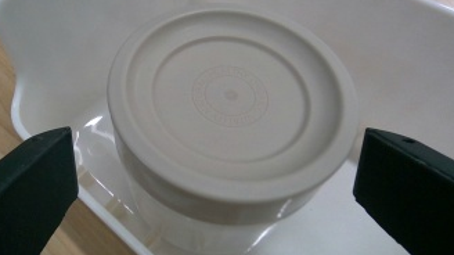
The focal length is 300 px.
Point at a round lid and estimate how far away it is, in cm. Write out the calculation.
Position in the image: (234, 106)
Opposite edges: (109, 77), (355, 132)
Apparent span = sqrt((355 - 109)**2 + (132 - 77)**2) = 252 px
Physical span ~ 7.6 cm
Distance from the camera = focal length * physical span / apparent span = 300 * 7.6 / 252 = 9.0 cm
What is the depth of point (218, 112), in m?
0.10
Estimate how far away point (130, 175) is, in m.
0.09
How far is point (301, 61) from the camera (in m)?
0.10
